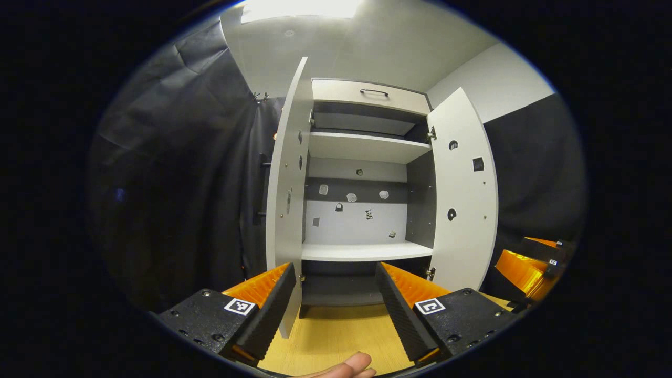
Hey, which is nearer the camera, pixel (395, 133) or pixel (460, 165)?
Pixel (460, 165) is nearer the lens.
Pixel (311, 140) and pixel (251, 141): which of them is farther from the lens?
Pixel (251, 141).
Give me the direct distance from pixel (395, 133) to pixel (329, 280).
I'd say 35.0 inches.
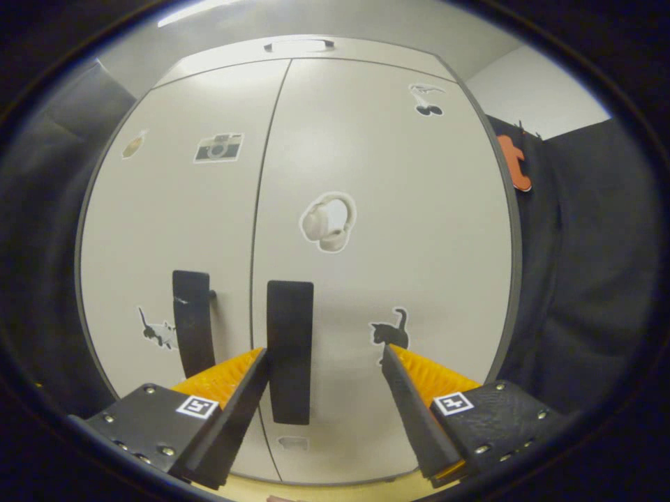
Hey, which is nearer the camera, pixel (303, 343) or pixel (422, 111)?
Pixel (303, 343) is nearer the lens.
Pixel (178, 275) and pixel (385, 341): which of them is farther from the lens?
Pixel (385, 341).
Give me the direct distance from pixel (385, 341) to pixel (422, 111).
I'd say 11.0 inches.
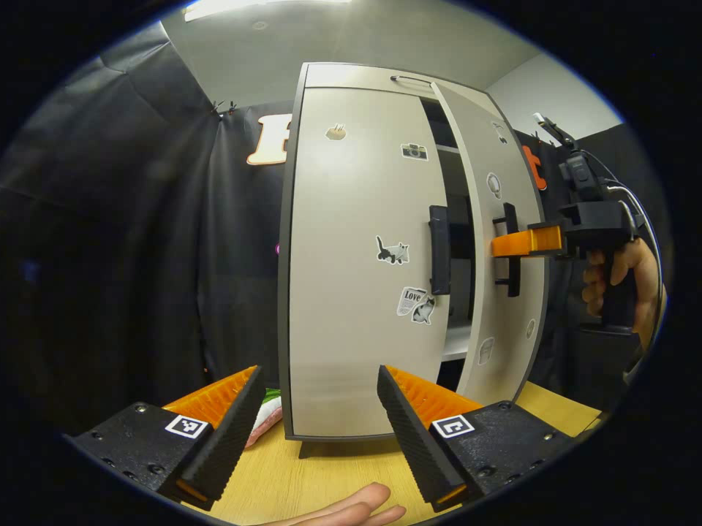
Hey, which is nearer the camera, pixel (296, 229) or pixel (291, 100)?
Pixel (296, 229) is nearer the lens.
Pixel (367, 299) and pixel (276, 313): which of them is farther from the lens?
Pixel (276, 313).
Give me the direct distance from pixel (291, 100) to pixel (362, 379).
I'd say 47.1 inches.
